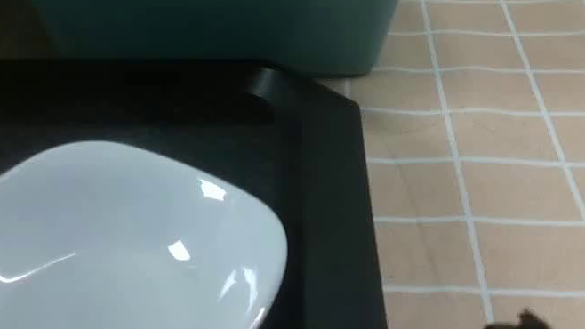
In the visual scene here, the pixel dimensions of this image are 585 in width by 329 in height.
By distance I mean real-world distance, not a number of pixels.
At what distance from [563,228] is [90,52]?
0.807ft

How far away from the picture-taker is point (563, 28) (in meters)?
0.47

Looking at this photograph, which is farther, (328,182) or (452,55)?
(452,55)

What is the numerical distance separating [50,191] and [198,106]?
0.356ft

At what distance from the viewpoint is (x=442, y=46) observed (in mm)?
453

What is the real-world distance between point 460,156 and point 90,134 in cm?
17.4

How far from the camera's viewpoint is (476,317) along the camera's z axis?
299 millimetres

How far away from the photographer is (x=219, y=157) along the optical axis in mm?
369

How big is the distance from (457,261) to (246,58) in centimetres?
16.1

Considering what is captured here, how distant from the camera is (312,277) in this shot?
272mm

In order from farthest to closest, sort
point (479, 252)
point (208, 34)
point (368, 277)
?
1. point (208, 34)
2. point (479, 252)
3. point (368, 277)

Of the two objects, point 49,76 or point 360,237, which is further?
point 49,76

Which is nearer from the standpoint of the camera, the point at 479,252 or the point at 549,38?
the point at 479,252

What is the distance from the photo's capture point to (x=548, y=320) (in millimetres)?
298

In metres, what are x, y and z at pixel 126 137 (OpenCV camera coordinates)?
(-0.078, -0.013, 0.380)

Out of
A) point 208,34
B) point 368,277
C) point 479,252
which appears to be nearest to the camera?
point 368,277

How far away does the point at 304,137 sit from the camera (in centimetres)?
33.4

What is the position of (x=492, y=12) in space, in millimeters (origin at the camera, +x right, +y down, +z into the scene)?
(119, -90, 482)

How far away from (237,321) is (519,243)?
133 mm

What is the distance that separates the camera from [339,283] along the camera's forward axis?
10.65 inches

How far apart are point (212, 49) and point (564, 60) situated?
0.625 feet

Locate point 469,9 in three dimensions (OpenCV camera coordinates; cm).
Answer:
(10.6, -9.3, 48.6)

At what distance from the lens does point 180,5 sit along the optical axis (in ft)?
1.27
